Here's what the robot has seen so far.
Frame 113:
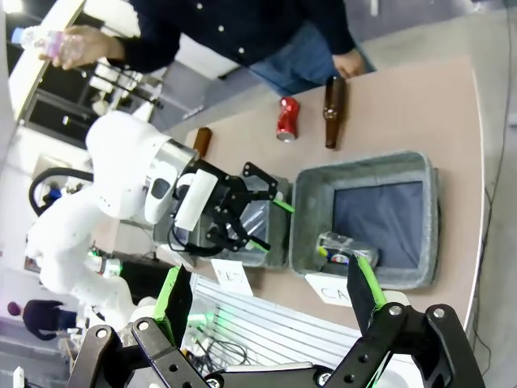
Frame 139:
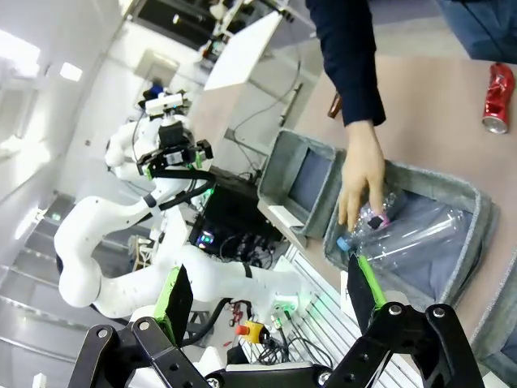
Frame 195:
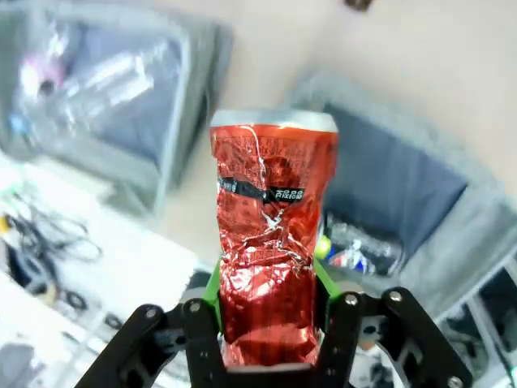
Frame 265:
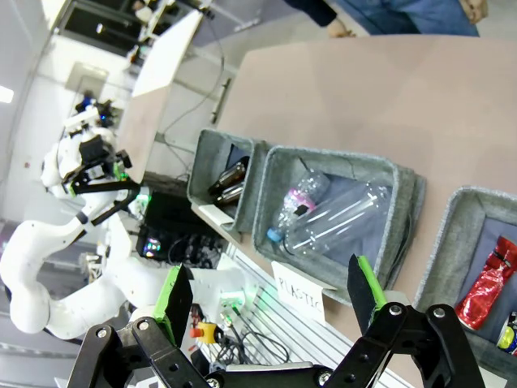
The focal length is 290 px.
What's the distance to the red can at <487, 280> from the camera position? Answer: 290 millimetres
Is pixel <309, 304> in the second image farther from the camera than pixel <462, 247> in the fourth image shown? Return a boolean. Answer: True
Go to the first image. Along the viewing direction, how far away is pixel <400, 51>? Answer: 1595 millimetres
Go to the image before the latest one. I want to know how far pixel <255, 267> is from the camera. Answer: 106 millimetres
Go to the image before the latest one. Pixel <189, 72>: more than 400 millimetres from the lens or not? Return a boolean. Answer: False
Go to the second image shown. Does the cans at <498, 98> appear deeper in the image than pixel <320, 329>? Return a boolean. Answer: False
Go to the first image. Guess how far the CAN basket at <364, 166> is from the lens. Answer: 534 millimetres
